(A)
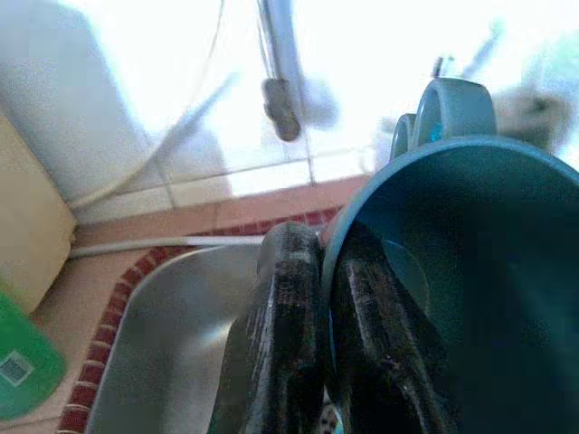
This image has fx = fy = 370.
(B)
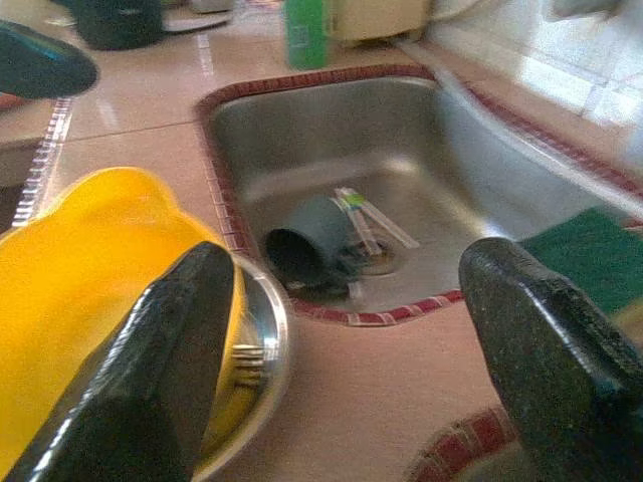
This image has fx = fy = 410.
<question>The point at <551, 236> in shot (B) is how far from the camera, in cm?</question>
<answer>26 centimetres</answer>
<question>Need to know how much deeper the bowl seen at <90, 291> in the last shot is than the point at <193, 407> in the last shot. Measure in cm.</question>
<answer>13 centimetres</answer>
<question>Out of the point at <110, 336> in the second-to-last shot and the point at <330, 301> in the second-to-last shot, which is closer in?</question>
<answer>the point at <330, 301> in the second-to-last shot</answer>
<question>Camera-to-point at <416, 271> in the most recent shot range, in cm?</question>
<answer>49 centimetres</answer>
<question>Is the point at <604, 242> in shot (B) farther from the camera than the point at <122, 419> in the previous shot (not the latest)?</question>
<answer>no</answer>
